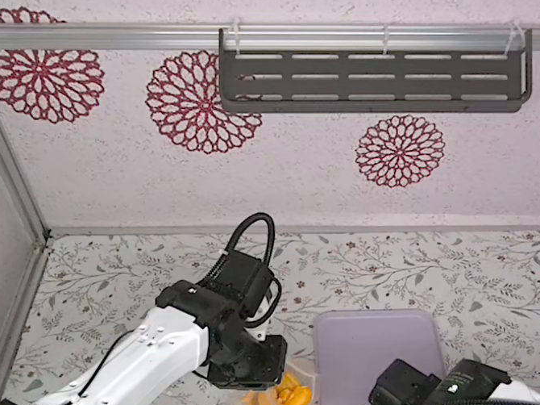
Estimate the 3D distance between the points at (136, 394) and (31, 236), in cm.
85.5
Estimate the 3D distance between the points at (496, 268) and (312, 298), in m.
0.374
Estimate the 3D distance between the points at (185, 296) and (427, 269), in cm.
66.6
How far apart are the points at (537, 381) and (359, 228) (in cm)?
46.8
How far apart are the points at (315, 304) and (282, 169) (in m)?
0.276
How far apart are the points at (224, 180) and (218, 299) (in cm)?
59.8
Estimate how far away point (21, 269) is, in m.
1.236
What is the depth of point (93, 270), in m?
1.173
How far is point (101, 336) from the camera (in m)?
1.077
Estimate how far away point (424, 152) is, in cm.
115.3
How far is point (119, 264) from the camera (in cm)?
118.5
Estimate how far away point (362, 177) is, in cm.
119.7
